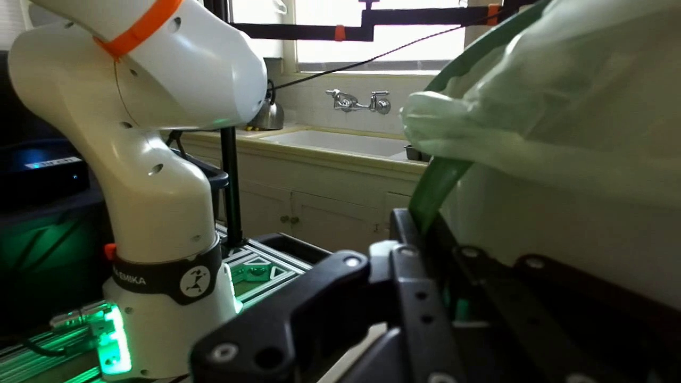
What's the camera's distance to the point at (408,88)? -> Estimated at 145.7 centimetres.
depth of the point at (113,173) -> Approximately 39.0 centimetres.
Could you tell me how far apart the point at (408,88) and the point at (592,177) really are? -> My estimate is 141.9 centimetres.
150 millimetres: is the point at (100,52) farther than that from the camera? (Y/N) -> Y
